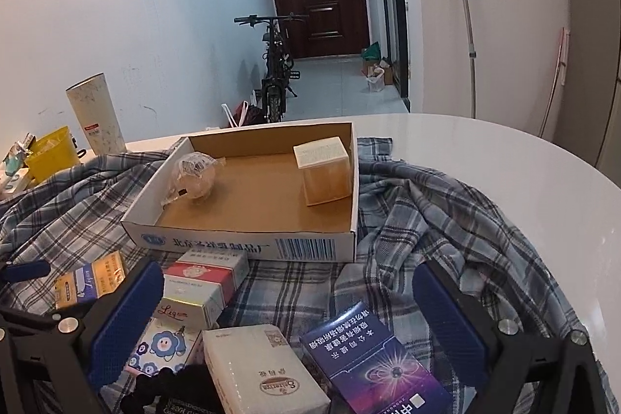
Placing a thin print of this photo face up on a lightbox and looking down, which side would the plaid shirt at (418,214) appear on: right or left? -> right
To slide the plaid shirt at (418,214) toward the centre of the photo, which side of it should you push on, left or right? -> right
